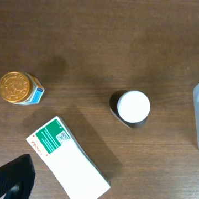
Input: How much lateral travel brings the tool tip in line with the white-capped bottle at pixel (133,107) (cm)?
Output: Roughly 1.1 centimeters right.
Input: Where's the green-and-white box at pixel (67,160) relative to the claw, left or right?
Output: Confirmed: left.
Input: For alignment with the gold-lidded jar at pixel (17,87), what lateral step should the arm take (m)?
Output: Probably 0.129 meters left.
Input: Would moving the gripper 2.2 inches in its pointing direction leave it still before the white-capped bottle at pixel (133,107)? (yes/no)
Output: Yes.
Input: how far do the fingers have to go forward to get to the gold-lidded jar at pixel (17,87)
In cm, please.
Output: About 13.4 centimeters.
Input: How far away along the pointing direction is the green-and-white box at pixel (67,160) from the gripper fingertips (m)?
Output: The green-and-white box at pixel (67,160): 0.105 meters.
